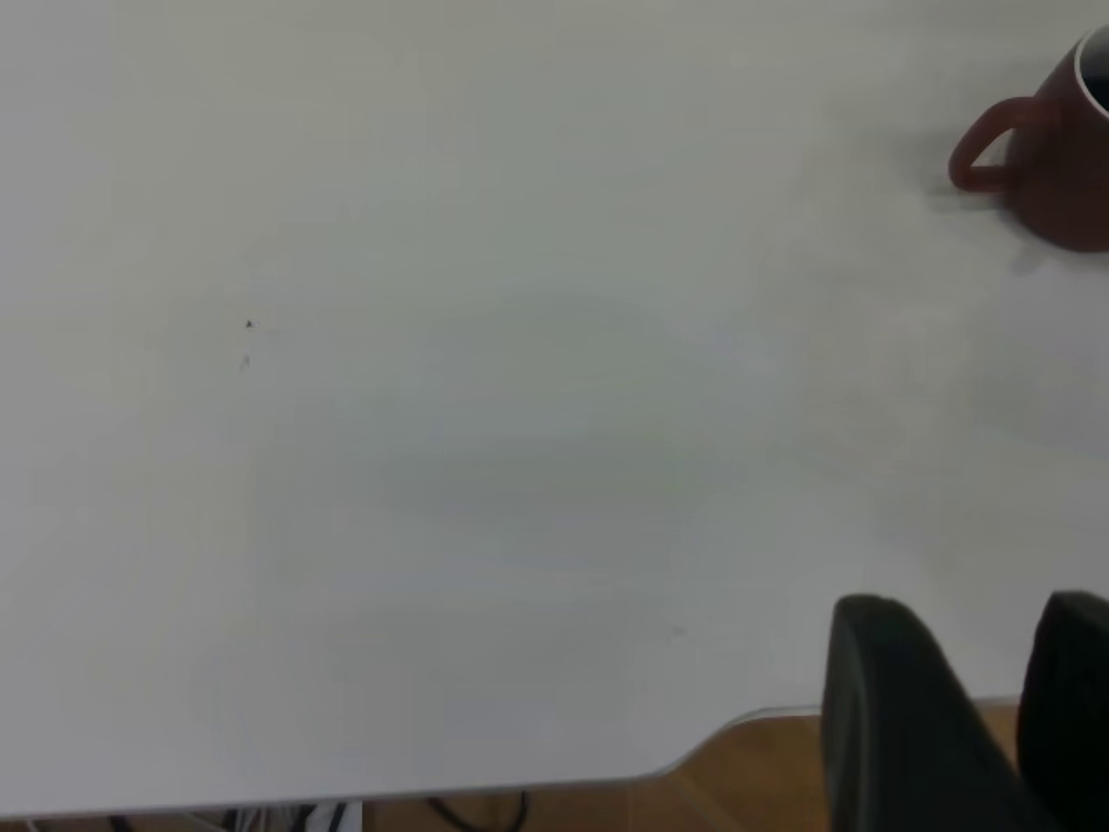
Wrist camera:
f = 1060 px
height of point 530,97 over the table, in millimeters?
0 millimetres
